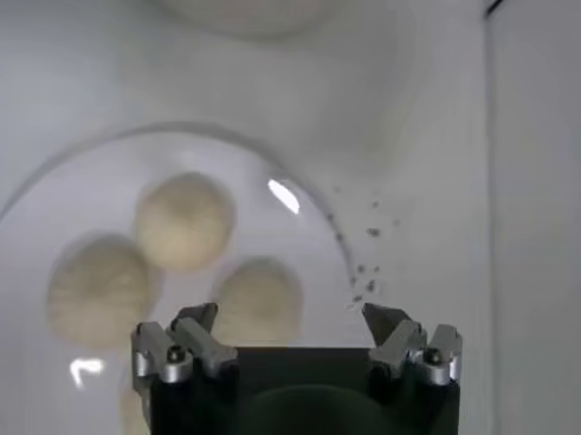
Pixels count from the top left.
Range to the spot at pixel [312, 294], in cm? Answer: About 35.4 cm.
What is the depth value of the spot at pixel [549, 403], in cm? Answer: About 37.2 cm.
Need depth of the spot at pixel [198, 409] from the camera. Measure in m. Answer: About 0.128 m.
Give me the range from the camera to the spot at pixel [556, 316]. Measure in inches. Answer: About 14.7 in.
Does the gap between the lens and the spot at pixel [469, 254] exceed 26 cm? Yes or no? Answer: Yes.
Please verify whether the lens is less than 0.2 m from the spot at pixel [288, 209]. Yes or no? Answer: No.
